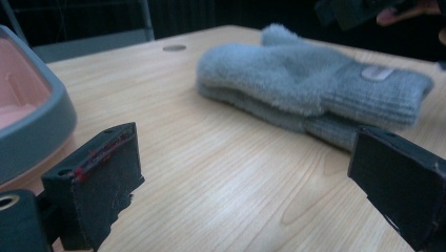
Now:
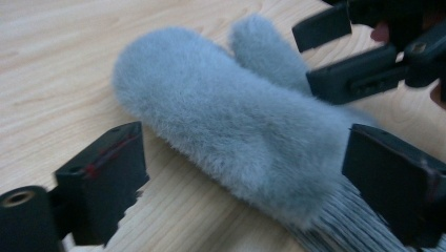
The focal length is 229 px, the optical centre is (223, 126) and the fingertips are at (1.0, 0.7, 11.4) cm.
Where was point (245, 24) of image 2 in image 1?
[268, 30]
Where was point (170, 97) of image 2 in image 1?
[232, 59]
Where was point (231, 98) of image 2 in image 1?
[267, 51]
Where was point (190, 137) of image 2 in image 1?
[245, 73]
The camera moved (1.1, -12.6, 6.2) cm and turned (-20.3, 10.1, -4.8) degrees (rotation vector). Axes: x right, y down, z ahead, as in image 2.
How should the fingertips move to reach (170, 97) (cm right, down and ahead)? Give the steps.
Same point in image 1: (232, 59)
Lens distortion: small
Without the rotation = (232, 59) rotated by (20.3, -10.1, 4.8) degrees = (199, -46)
Parallax in y = -46 - 97 = -143 px
Pixels from centre = -46 - 126 = -172 px
Depth = (focal length * move down - pixels from centre * move ahead) / parallax = (229 * (-12.6) - (-172) * 6.2) / (-143) = (-2885.4 - (-1066.4)) / (-143) = -1819 / (-143) = 12.7 cm
Right of the camera = (x - centre x) * depth / focal length = (170 - 223) * 12.7 / 229 = -2.9 cm
Down from the camera = (y - centre y) * depth / focal length = (97 - 126) * 12.7 / 229 = -1.6 cm
From the fingertips = (right, down, depth) - fingertips = (-2.9, -1.6, 12.7) - (1.0, 0.7, 11.4) = (-3.9, -2.3, 1.3) cm
If I closed now, would that point be between the fingertips? no
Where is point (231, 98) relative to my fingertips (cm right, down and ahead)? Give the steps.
Same point in image 1: (267, 51)
Lens distortion: small
Without the rotation = (267, 51) rotated by (20.3, -10.1, 4.8) degrees = (241, -49)
Parallax in y = -49 - 98 = -147 px
Pixels from centre = -49 - 126 = -175 px
Depth = (focal length * move down - pixels from centre * move ahead) / parallax = (229 * (-12.6) - (-175) * 6.2) / (-147) = (-2885.4 - (-1085)) / (-147) = -1800.4 / (-147) = 12.2 cm
Right of the camera = (x - centre x) * depth / focal length = (231 - 223) * 12.2 / 229 = 0.4 cm
Down from the camera = (y - centre y) * depth / focal length = (98 - 126) * 12.2 / 229 = -1.5 cm
From the fingertips = (right, down, depth) - fingertips = (0.4, -1.5, 12.2) - (1.0, 0.7, 11.4) = (-0.6, -2.2, 0.8) cm
If I closed now, would that point be between the fingertips? no
